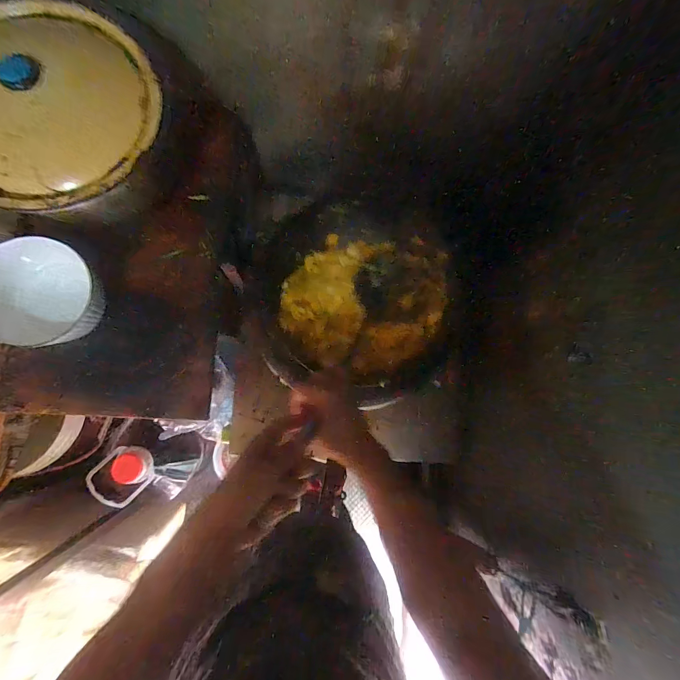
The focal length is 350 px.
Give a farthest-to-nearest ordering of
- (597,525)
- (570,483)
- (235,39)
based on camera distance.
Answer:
1. (235,39)
2. (570,483)
3. (597,525)

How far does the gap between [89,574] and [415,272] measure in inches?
38.22

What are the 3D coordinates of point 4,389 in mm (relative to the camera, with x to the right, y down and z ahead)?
(-489, 73, 505)

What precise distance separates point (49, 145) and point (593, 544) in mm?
740

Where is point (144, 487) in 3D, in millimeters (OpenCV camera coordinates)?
(-495, 375, 878)

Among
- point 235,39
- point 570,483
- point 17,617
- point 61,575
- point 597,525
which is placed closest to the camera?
point 597,525

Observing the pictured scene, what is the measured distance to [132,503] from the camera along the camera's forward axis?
0.85 m

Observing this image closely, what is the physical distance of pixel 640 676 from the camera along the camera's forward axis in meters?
0.30

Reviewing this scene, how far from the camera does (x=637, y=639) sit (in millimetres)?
309

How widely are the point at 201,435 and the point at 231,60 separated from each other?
83.7 cm

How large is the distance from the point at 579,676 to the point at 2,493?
101.8 centimetres

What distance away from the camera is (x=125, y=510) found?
0.84 m

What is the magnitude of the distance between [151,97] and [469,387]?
586 mm

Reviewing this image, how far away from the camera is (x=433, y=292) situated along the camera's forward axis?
61.0 cm

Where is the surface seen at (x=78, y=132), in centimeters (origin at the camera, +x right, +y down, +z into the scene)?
(-31.6, -25.0, 41.8)

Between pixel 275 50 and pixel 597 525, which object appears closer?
pixel 597 525

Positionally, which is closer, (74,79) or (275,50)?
(74,79)

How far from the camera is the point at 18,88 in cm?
37.1

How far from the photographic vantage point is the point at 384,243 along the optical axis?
2.116 feet

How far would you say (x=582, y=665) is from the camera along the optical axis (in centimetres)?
36.2

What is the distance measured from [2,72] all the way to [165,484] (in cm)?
86.5

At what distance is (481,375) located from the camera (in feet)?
1.76

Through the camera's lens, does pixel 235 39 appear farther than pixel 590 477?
Yes
